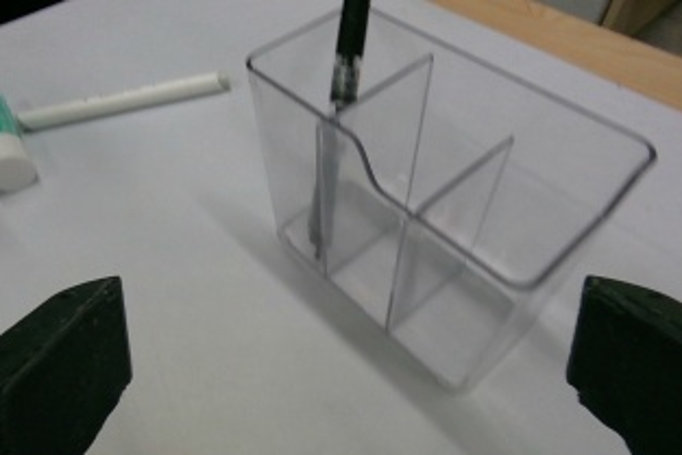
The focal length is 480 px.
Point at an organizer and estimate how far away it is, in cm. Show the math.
Pixel: (447, 188)
Edge pixels: (260, 49), (562, 275)
Size in pixels = sqrt((562 - 260)^2 + (275 - 49)^2) = 377 px
True size ≈ 13.1 cm
Distance from the camera = focal length * true size / size in pixels = 480 * 13.1 / 377 = 16.7 cm
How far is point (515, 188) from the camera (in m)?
0.19
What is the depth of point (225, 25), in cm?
38.8
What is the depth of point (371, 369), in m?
0.21
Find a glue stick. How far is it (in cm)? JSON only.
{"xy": [7, 164], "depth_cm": 27.5}
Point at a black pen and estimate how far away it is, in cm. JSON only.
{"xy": [319, 225], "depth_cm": 21.2}
